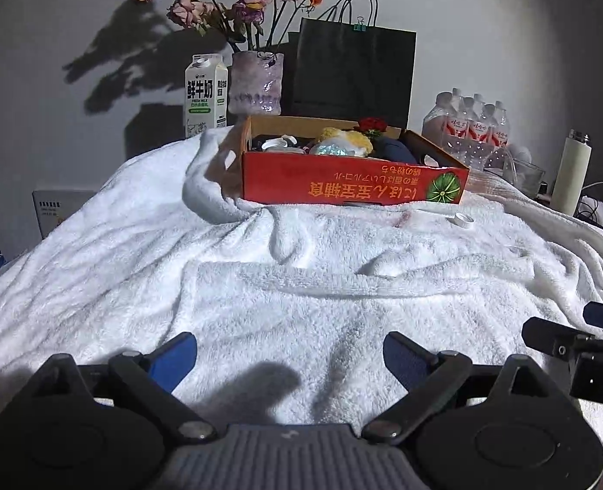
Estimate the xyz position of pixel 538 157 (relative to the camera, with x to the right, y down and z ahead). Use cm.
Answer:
(67.5, -25.3, 71.1)

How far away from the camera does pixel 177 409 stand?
0.207ft

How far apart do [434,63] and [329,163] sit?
521 millimetres

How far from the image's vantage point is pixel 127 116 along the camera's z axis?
0.785m

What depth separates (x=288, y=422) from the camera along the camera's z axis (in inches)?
6.04

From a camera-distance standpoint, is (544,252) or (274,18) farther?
(274,18)

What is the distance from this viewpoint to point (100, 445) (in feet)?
0.146

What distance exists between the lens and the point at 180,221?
0.360 meters

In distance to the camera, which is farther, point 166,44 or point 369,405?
point 166,44

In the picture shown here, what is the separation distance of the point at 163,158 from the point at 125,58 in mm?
571

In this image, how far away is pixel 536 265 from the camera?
284 millimetres

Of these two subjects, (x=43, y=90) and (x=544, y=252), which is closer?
(x=544, y=252)

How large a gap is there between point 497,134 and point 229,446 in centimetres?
86.4

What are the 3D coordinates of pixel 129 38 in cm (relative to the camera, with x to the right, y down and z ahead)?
(-47.7, -58.9, 67.7)

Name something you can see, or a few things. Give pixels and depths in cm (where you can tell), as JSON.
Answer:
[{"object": "white towel", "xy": [251, 295], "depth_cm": 24.6}, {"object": "red cardboard box", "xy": [350, 182], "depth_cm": 41.3}, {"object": "red flower", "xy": [372, 124], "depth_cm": 53.2}, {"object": "white bottle cap", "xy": [464, 221], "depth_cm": 39.8}, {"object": "cream flask", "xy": [570, 174]}, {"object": "milk carton", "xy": [204, 94], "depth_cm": 59.0}]

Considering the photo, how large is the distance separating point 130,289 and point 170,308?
3.3cm

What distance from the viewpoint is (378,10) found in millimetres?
608

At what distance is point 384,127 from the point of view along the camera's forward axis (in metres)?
0.535
